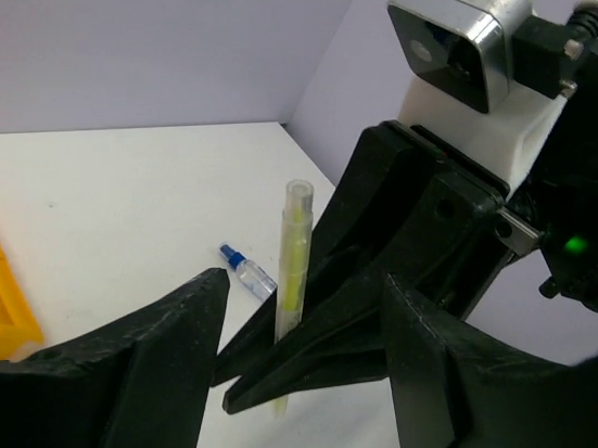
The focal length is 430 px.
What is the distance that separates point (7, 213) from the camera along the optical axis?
0.53m

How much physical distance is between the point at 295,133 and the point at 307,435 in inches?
27.06

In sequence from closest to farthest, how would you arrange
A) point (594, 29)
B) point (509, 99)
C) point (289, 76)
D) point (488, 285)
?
point (594, 29), point (509, 99), point (488, 285), point (289, 76)

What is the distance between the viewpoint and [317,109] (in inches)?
37.44

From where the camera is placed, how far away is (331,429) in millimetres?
525

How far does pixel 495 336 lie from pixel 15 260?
0.76m

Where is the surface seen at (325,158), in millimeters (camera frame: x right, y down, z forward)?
(60, -146, 965)

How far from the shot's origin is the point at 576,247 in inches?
8.88

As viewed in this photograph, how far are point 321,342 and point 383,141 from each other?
0.263 ft

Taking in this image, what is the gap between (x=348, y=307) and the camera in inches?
6.24

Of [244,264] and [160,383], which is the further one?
[244,264]

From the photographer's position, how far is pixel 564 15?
0.60 metres

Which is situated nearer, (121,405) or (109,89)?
(121,405)

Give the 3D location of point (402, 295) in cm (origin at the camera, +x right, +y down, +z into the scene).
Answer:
(2.9, 2.0, 11.6)

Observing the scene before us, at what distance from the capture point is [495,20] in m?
0.12

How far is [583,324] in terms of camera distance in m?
0.67

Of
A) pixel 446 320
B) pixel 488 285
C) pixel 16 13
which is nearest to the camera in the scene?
pixel 446 320

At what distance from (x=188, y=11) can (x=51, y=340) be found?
0.49 m

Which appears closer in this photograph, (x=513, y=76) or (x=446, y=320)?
(x=446, y=320)

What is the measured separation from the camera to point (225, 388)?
0.50 m

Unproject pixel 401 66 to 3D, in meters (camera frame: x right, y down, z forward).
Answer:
(0.191, -0.294, 0.793)

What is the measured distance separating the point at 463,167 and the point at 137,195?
573 millimetres

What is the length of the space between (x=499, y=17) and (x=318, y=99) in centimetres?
84.9
